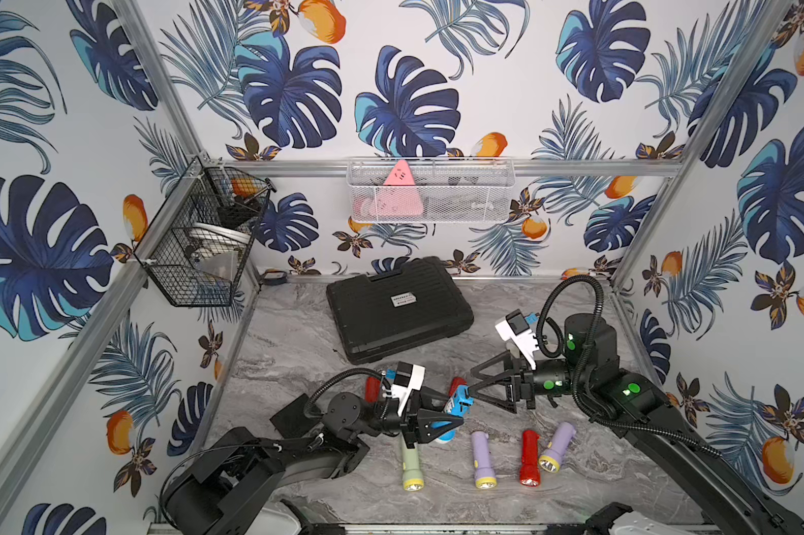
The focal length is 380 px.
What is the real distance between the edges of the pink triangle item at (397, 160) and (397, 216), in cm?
13.1
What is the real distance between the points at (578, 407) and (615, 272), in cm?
86.3
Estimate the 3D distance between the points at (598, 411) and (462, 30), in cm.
74.8
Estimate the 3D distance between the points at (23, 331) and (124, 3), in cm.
61.7
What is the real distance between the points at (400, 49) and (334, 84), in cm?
15.8
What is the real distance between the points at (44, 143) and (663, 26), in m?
1.10
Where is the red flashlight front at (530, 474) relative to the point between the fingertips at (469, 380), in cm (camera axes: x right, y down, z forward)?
15.7, 23.1, 17.7
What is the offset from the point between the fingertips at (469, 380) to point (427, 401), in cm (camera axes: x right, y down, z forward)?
-7.1, 4.4, 3.9
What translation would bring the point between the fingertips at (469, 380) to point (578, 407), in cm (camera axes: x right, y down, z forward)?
14.4, 2.4, -9.4
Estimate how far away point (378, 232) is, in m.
1.15
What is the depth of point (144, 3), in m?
0.71
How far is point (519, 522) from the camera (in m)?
0.80
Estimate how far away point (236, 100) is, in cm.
84.3
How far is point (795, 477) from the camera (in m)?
0.67
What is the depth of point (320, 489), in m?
0.83
